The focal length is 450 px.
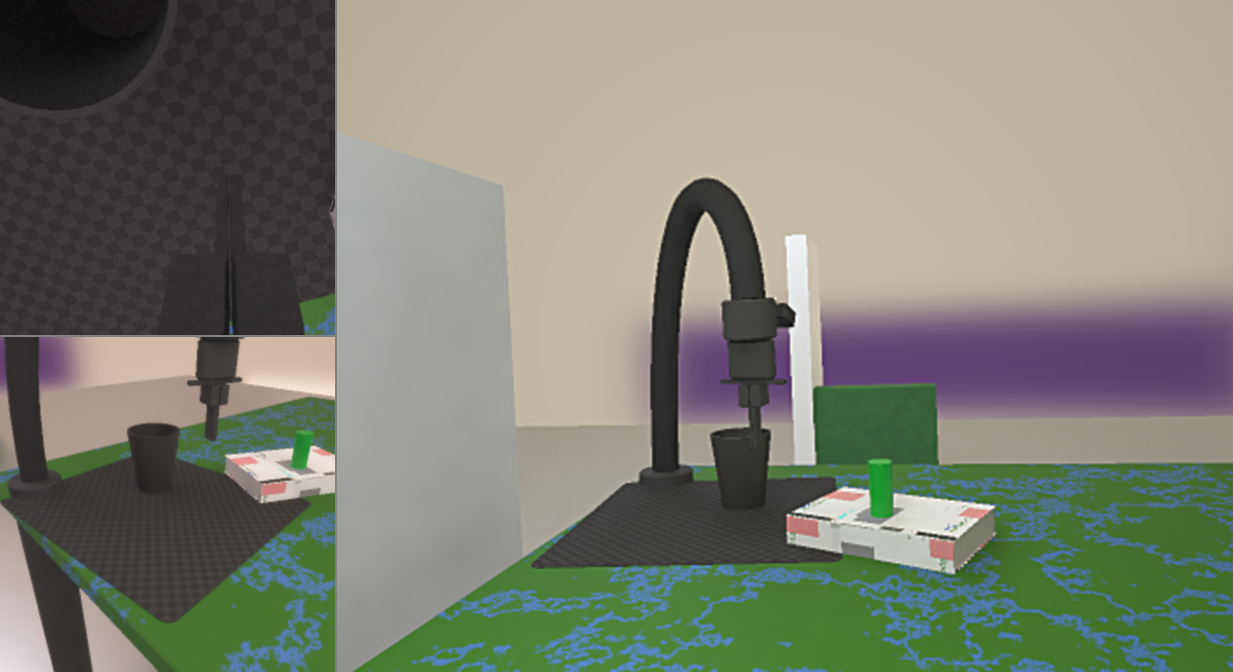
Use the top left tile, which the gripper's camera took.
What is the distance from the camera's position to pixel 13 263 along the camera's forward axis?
32.2 centimetres

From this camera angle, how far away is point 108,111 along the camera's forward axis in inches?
10.66

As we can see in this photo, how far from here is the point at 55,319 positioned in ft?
1.106

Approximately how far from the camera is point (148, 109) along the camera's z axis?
0.267 meters

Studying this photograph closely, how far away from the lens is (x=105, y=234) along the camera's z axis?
304 millimetres
